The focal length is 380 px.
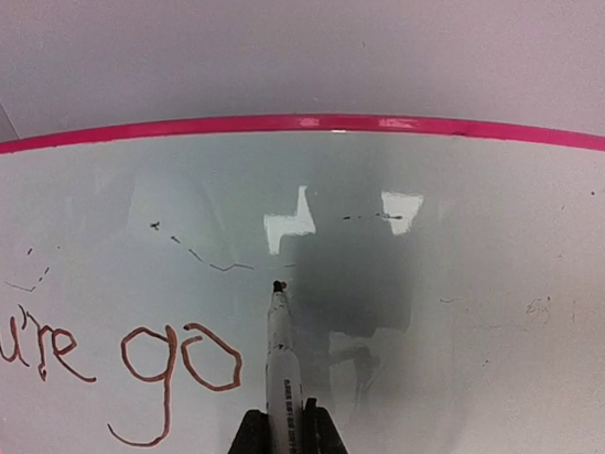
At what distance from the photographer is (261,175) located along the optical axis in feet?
0.437

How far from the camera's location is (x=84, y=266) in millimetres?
150

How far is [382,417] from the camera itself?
0.481ft

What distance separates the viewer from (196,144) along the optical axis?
5.26 inches

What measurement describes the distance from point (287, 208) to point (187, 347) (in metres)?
0.074

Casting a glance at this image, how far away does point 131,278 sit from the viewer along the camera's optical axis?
5.81 inches

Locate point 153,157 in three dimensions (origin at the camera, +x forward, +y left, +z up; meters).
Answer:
(0.136, 0.057, 0.027)

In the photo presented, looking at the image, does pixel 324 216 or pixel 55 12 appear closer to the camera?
pixel 324 216

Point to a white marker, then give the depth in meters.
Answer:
(284, 377), 0.099 meters

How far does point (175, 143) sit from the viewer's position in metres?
0.135

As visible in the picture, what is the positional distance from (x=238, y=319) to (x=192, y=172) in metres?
0.060

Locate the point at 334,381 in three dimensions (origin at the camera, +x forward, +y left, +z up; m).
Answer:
(0.146, -0.013, -0.063)

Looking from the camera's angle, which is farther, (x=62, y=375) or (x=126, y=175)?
(x=62, y=375)

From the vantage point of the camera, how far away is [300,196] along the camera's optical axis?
133 millimetres

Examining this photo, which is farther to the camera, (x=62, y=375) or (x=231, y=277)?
(x=62, y=375)

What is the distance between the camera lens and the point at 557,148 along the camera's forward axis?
11.8 centimetres

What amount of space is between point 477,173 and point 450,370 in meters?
0.079

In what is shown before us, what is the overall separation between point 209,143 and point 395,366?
0.366 feet
